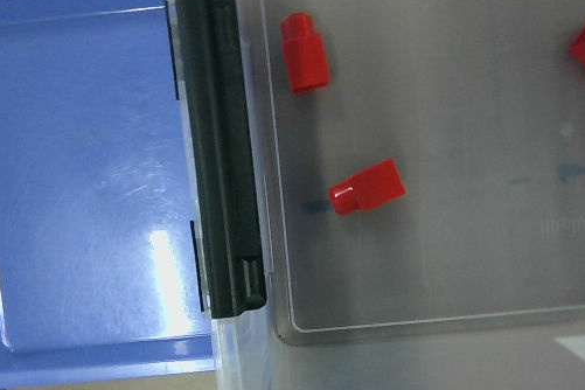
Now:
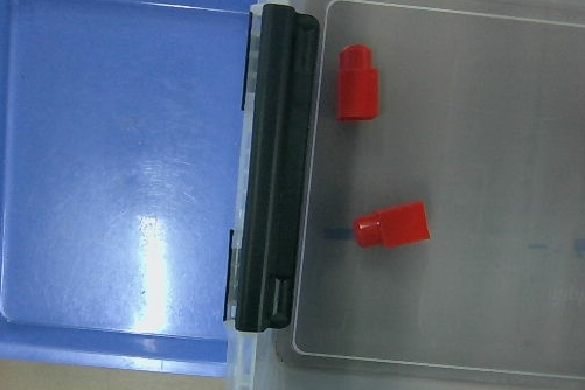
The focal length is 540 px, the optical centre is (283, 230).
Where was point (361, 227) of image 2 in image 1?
[336, 195]
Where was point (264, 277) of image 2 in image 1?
[230, 260]
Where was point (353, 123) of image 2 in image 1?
[309, 93]
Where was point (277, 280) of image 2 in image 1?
[244, 262]
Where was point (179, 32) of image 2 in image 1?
[119, 36]
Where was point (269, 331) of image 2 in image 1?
[252, 314]
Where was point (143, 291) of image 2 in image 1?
[136, 298]
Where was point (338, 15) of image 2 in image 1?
out of view
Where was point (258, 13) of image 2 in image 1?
[172, 0]
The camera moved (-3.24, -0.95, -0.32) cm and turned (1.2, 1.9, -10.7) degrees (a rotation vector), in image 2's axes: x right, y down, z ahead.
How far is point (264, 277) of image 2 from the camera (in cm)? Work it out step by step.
Match in image 1: (230, 260)
Lens distortion: small
With the camera's turn undone = (230, 260) rotated by (-1.2, -1.9, 10.7) degrees = (206, 259)
Parallax in x = 206 - 264 = -58 px
Pixels from centre = 206 - 283 = -77 px
Depth = (focal length * move right - pixels from centre * move ahead) / parallax = (540 * (-3.24) - (-77) * (-0.32)) / (-58) = (-1749.6 - 24.64) / (-58) = -1774.24 / (-58) = 30.6 cm
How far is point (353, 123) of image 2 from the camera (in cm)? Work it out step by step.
Match in image 1: (309, 93)
Lens distortion: small
With the camera's turn undone = (309, 93) rotated by (-1.2, -1.9, 10.7) degrees = (315, 111)
Parallax in x = 315 - 353 = -38 px
Pixels from centre = 315 - 283 = 32 px
Depth = (focal length * move right - pixels from centre * move ahead) / parallax = (540 * (-3.24) - 32 * (-0.32)) / (-38) = (-1749.6 - (-10.24)) / (-38) = -1739.36 / (-38) = 45.8 cm
